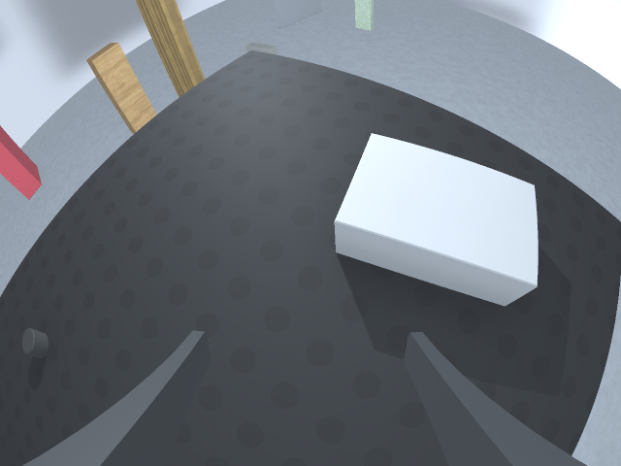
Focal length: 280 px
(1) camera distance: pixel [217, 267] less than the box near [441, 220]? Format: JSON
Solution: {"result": false}
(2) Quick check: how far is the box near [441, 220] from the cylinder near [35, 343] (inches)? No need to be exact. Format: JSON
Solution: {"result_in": 14}
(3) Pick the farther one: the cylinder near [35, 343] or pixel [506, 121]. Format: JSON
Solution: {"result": "pixel [506, 121]"}
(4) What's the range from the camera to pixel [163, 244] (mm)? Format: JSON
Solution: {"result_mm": 228}
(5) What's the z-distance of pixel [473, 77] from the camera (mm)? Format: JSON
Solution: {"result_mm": 1745}
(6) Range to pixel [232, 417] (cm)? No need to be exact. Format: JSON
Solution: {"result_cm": 16}
